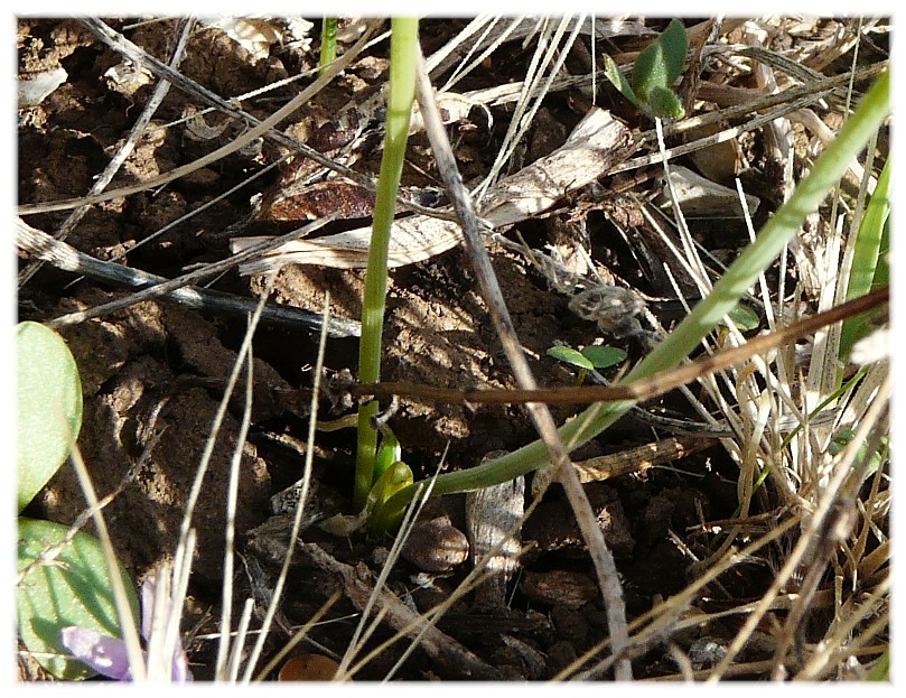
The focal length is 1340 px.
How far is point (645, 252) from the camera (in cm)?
27.2
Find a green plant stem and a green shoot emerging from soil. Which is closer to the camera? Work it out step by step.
Green plant stem: at (701, 313), depth ≈ 18.6 cm
Green shoot emerging from soil: at (380, 243), depth ≈ 20.6 cm
Compare the depths: 18.6 < 20.6
Closer to the camera: green plant stem
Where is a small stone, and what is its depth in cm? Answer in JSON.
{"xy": [436, 546], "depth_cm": 23.3}
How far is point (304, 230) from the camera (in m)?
0.25
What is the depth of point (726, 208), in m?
0.28
